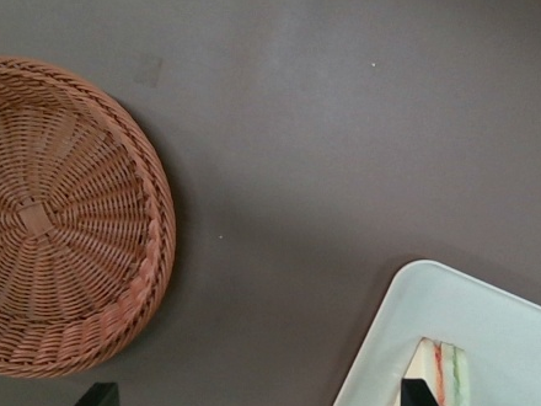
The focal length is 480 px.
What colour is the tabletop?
Grey
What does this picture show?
A round woven basket and a white tray holding a sandwich-like wedge sit on a plain grey surface, with dark gripper tips at the bottom edge.
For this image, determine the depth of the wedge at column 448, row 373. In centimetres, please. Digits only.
47.8
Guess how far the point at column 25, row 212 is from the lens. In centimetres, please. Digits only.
48.8
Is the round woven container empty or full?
The visible part is empty
